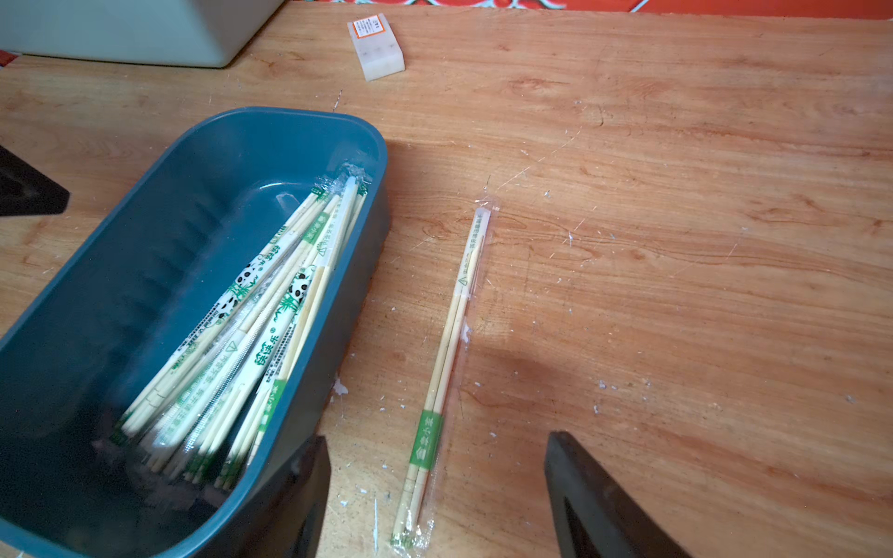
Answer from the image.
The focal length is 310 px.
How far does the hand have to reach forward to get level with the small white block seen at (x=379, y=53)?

358 mm

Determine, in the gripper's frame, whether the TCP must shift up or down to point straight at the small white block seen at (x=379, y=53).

up

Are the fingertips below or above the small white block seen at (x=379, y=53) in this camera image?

below

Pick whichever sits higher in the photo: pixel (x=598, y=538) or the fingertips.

the fingertips

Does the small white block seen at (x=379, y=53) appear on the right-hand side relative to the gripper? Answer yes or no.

no

